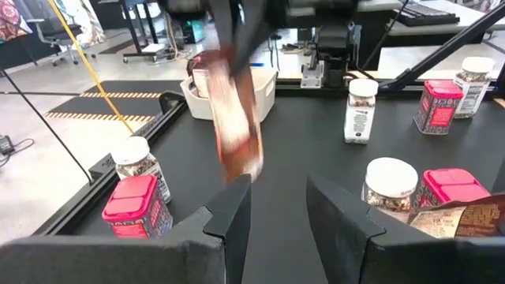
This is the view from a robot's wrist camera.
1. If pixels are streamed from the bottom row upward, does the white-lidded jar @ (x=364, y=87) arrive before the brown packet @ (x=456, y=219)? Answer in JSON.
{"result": "no"}
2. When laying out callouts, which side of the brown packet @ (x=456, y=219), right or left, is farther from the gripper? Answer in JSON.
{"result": "right"}
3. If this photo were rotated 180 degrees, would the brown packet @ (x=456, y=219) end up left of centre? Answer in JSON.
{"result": "yes"}
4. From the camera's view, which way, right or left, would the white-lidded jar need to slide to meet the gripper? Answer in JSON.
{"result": "left"}
